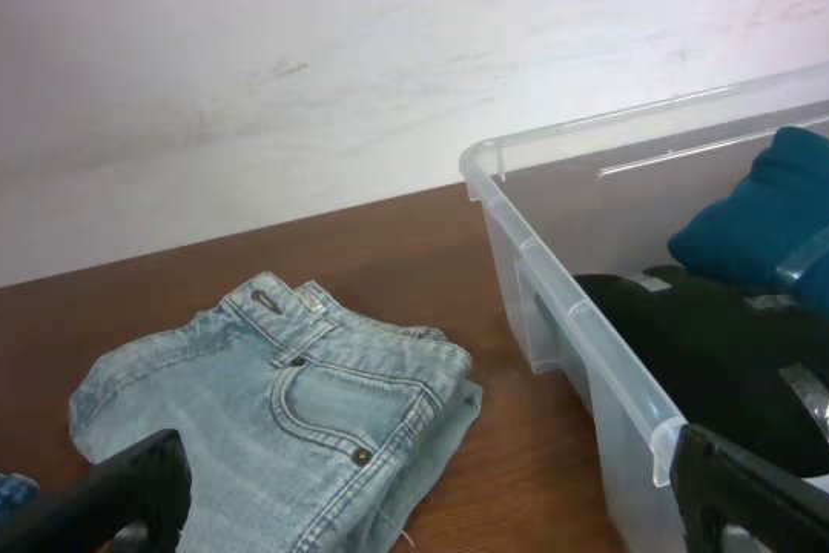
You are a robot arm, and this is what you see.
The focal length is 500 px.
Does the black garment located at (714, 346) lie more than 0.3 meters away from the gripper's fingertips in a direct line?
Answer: No.
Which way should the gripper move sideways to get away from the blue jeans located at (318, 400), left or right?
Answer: right
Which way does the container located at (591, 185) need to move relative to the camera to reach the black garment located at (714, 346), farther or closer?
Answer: closer
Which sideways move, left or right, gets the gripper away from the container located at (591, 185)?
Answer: left
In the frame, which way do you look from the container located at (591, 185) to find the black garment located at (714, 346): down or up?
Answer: down
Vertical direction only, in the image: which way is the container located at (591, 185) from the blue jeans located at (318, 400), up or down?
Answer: up
